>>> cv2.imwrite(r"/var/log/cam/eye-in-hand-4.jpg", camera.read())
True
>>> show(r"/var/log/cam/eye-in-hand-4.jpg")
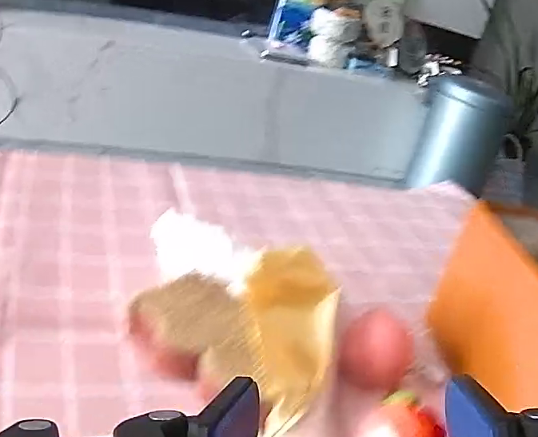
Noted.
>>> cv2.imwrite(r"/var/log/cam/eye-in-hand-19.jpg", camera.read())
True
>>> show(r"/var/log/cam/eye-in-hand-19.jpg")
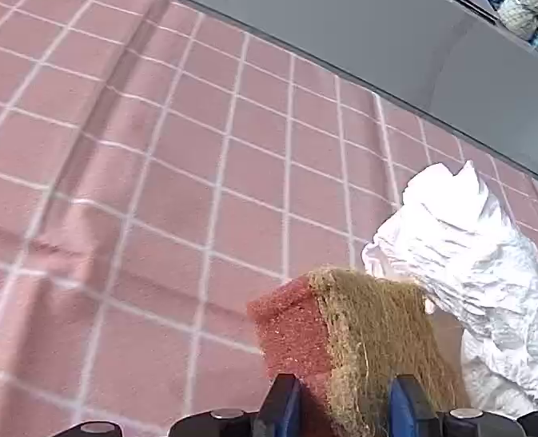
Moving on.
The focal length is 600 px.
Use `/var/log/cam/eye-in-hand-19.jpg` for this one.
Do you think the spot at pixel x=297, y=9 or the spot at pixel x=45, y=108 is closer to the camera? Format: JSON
{"estimate": "spot at pixel x=45, y=108"}
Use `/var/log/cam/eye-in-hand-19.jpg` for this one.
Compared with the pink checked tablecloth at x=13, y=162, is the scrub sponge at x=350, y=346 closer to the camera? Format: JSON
{"estimate": true}
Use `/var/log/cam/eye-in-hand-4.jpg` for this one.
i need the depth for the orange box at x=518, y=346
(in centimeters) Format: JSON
{"estimate_cm": 35.2}
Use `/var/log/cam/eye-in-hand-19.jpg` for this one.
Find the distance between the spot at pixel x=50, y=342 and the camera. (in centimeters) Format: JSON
{"estimate_cm": 20.1}
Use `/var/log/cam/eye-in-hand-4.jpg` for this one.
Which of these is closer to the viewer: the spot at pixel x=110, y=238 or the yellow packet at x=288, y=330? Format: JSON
{"estimate": "yellow packet at x=288, y=330"}
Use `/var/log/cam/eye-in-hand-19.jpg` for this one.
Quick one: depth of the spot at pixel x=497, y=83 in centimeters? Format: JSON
{"estimate_cm": 145.8}
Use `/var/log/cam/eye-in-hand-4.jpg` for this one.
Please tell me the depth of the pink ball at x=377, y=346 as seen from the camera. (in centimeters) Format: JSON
{"estimate_cm": 36.4}
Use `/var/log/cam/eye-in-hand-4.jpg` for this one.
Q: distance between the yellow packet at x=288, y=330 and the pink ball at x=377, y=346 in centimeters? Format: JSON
{"estimate_cm": 6.1}
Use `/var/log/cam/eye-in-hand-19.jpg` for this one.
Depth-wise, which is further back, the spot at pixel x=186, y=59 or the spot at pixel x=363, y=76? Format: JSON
{"estimate": "spot at pixel x=363, y=76"}
